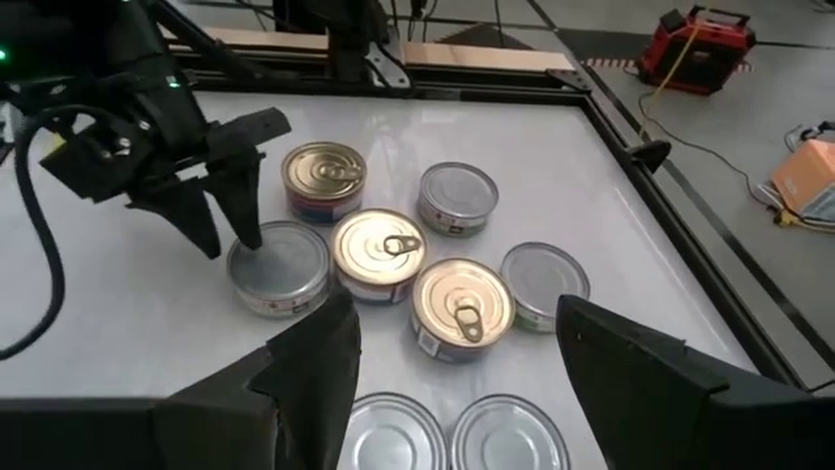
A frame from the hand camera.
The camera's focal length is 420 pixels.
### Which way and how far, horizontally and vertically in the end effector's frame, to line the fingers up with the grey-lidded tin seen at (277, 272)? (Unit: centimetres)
13.2 centimetres left, 9.5 centimetres down

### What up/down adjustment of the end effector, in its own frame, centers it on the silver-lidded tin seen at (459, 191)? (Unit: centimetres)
5.7 centimetres down

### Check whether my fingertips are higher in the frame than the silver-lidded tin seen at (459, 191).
no

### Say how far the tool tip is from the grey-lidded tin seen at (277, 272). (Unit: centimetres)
27.6 centimetres

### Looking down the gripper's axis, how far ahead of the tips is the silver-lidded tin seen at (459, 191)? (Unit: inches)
13.5 inches

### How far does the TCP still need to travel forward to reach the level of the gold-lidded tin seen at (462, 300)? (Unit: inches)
8.5 inches

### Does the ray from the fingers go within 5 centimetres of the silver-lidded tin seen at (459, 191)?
no

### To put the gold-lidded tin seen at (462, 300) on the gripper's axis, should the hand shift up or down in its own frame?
down

